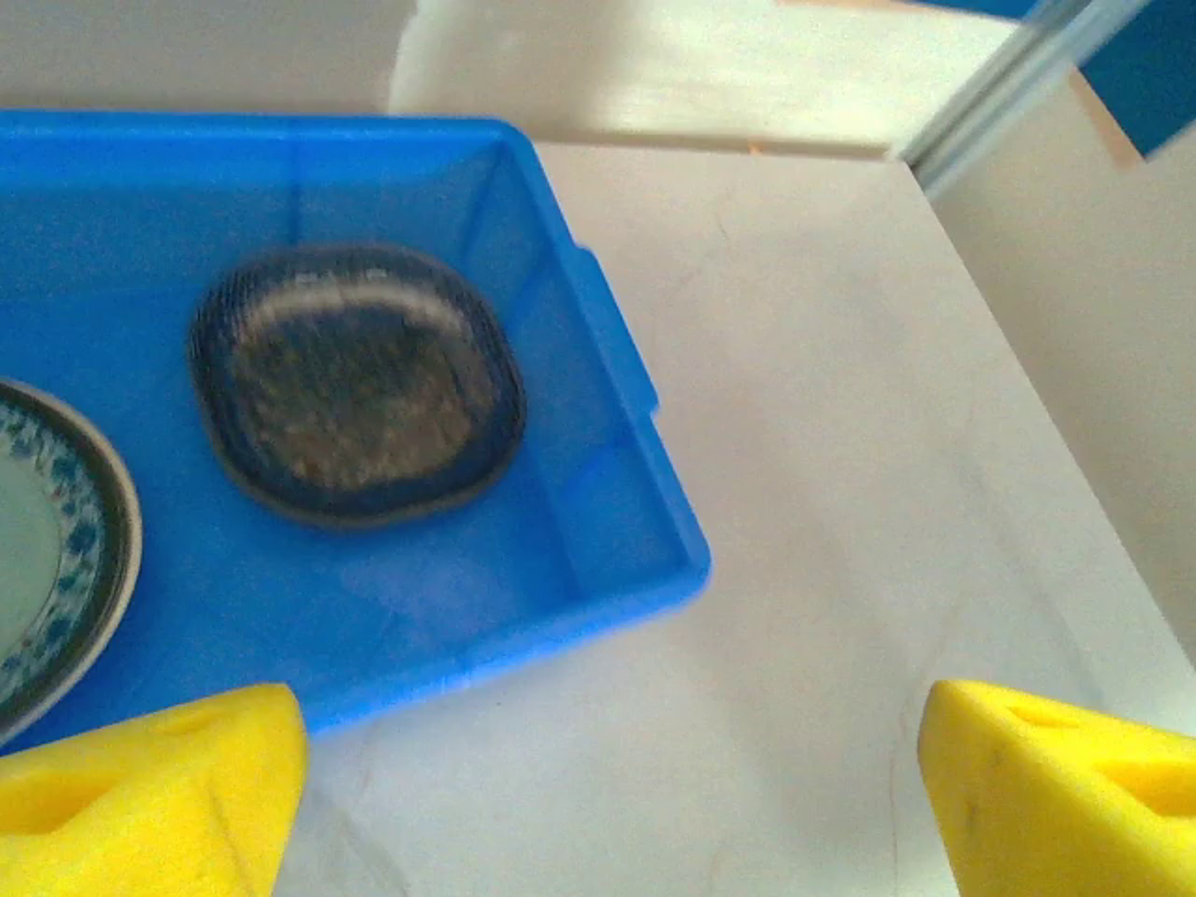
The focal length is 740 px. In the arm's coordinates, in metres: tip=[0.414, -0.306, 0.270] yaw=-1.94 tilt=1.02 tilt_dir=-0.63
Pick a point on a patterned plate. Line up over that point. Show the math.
Patterned plate: pixel (68, 499)
Where the gripper would land: (372, 815)
Offset right in the image ≈ -0.131 m
Offset up in the image ≈ 0.104 m
Image right, in the arm's axes = (cos(yaw), sin(yaw)) = (cos(-1.94), sin(-1.94)) = (-0.361, -0.933)
Image up, in the arm's axes = (-sin(yaw), cos(yaw)) = (0.933, -0.361)
Move = offset right * image right + offset up * image up = -0.131 * (-0.361, -0.933) + 0.104 * (0.933, -0.361) = (0.144, 0.085) m
Goal = tip + move = (0.414, -0.306) + (0.144, 0.085) = (0.558, -0.221) m
Distance to move = sqrt(0.144^2 + 0.085^2) = 0.167 m
Lined up already (within 0.02 m)? 0.167 >= 0.02, so no
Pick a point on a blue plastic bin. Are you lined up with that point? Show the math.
Blue plastic bin: pixel (126, 210)
Where the gripper would land: (372, 815)
Offset right in the image ≈ -0.139 m
Offset up in the image ≈ 0.218 m
Image right, in the arm's axes = (cos(yaw), sin(yaw)) = (cos(-1.94), sin(-1.94)) = (-0.361, -0.933)
Image up, in the arm's axes = (-sin(yaw), cos(yaw)) = (0.933, -0.361)
Move = offset right * image right + offset up * image up = -0.139 * (-0.361, -0.933) + 0.218 * (0.933, -0.361) = (0.254, 0.051) m
Goal = tip + move = (0.414, -0.306) + (0.254, 0.051) = (0.668, -0.255) m
Distance to move = sqrt(0.254^2 + 0.051^2) = 0.259 m
Lined up (within 0.02 m)? 0.259 >= 0.02, so no
